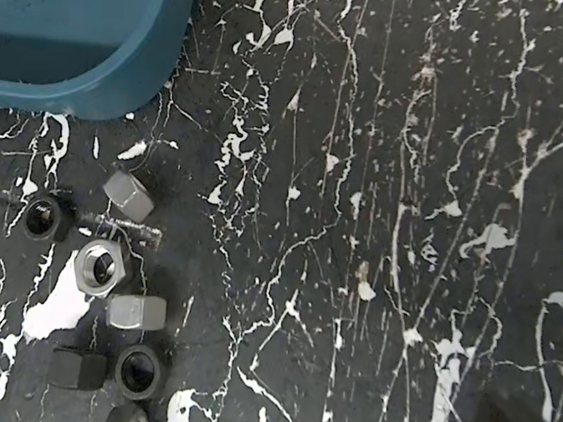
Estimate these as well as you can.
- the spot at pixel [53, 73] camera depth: 28.3 centimeters
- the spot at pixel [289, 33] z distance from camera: 27.4 centimeters
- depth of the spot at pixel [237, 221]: 26.2 centimeters
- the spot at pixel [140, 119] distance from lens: 27.6 centimeters
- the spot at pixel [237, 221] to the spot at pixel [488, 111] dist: 12.1 centimeters
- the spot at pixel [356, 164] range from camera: 26.0 centimeters
